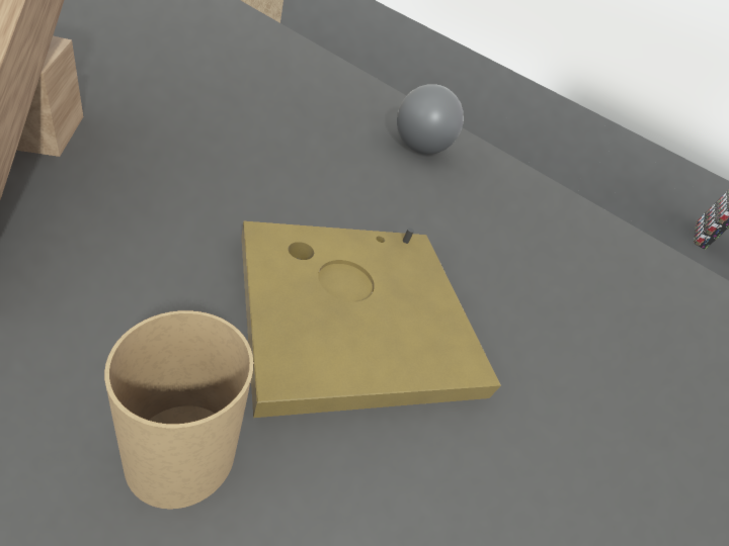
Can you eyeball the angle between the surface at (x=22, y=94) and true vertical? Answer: 0°
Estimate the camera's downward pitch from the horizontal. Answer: 41°
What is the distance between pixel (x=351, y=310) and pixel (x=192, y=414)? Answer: 10.2 centimetres
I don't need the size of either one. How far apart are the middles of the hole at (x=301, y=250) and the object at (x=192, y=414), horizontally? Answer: 13.7 centimetres
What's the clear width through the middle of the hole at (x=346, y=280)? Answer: 3.7 centimetres
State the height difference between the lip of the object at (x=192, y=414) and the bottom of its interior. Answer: 6.7 centimetres
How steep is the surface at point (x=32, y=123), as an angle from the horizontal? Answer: 90°
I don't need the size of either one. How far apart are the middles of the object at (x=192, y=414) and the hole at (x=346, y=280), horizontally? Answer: 13.2 centimetres
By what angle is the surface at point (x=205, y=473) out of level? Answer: 90°
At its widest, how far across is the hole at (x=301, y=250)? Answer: 1.7 centimetres
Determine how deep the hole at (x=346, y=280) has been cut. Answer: 0.3 centimetres
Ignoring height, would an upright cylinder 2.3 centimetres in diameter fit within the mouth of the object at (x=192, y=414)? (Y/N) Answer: Y
